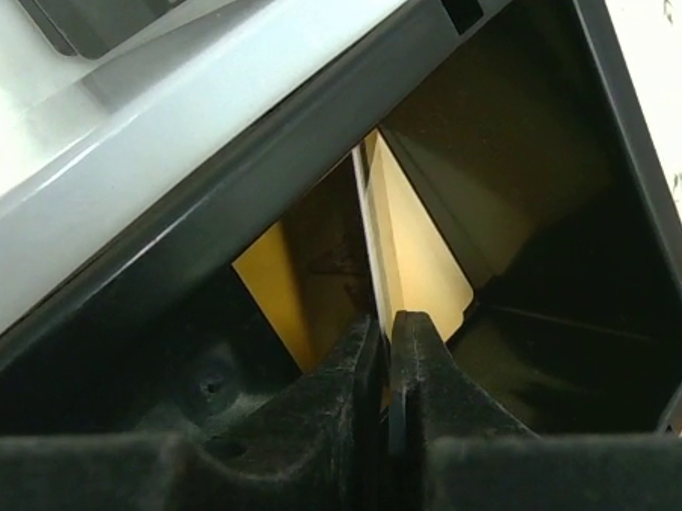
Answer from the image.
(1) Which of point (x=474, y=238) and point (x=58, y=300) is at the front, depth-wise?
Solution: point (x=58, y=300)
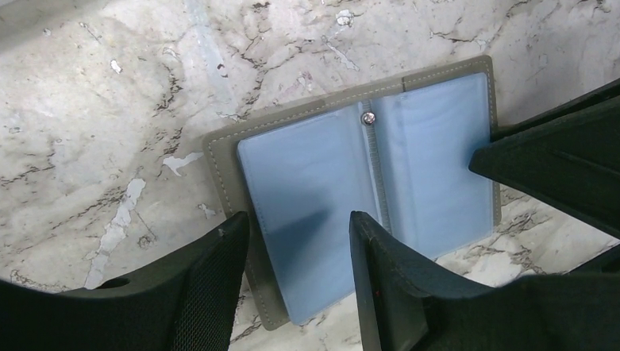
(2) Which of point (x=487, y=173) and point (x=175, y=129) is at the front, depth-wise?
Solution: point (x=175, y=129)
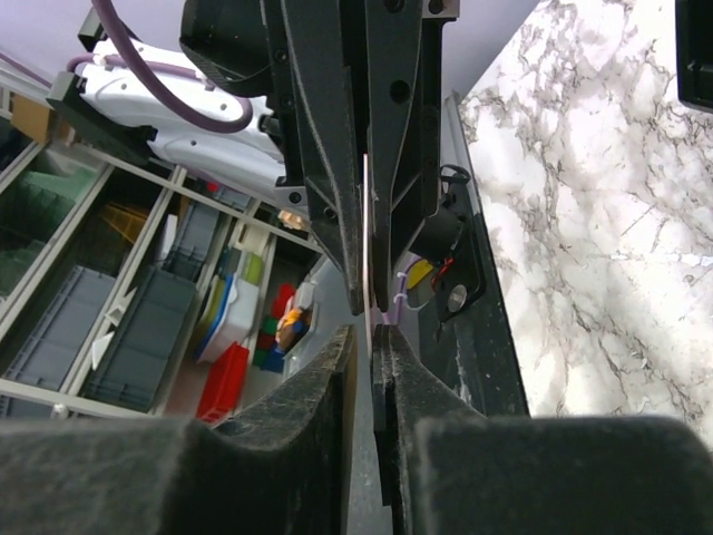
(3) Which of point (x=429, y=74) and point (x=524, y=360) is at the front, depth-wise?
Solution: point (x=429, y=74)
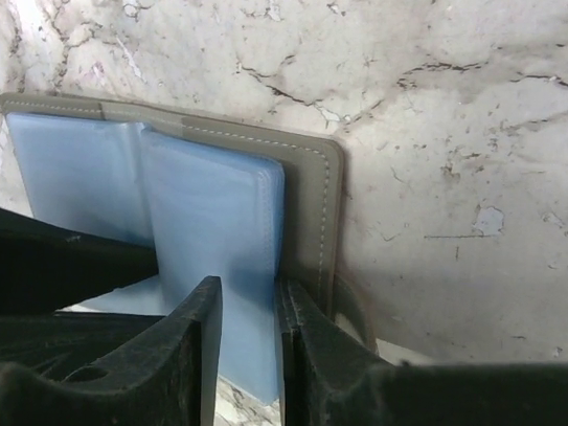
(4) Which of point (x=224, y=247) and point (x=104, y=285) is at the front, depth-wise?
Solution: point (x=224, y=247)
